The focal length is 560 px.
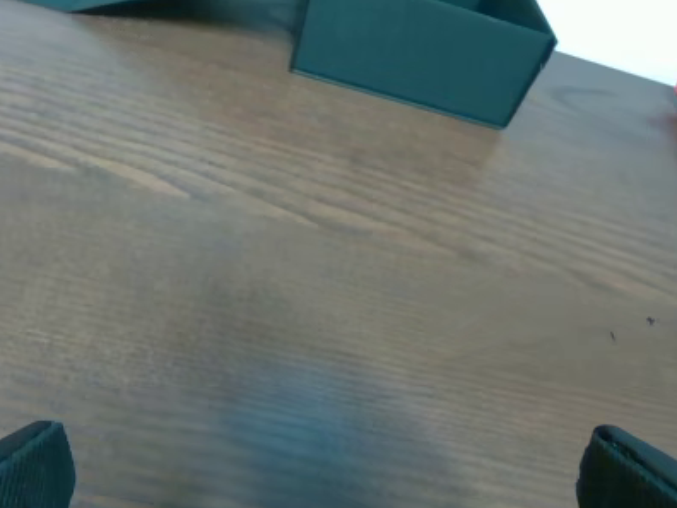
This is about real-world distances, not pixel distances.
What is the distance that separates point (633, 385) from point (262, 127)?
27.1 cm

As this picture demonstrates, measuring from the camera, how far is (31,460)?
3.24 inches

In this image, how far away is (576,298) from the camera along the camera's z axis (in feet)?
1.127

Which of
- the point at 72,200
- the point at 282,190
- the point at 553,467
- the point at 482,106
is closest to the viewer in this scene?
the point at 553,467

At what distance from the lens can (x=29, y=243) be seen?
25.7 centimetres

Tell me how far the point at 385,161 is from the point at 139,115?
6.38 inches

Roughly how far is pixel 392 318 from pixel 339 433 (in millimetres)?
73

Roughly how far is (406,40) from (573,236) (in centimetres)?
18.2

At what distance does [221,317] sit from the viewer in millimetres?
262

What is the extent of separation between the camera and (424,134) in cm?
41.8

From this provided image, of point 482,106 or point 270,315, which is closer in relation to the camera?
point 270,315

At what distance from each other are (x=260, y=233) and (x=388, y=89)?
190 millimetres

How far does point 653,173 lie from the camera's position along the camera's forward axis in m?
0.482

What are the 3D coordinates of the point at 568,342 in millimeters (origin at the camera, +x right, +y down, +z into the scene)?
(130, 50, 317)

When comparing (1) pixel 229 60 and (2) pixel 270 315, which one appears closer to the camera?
(2) pixel 270 315

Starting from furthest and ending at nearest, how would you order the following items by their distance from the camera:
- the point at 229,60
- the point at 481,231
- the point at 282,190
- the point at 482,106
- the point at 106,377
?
1. the point at 482,106
2. the point at 229,60
3. the point at 481,231
4. the point at 282,190
5. the point at 106,377

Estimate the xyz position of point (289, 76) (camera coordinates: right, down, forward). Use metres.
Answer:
(-0.037, -0.135, 0.420)

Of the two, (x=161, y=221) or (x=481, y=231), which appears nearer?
(x=161, y=221)

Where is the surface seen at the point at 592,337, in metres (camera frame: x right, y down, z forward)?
(0.147, 0.049, 0.326)

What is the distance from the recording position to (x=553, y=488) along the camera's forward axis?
0.253 metres

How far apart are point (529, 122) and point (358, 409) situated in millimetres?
331

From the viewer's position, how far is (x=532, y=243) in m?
0.368

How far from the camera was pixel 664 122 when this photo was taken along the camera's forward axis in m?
0.561
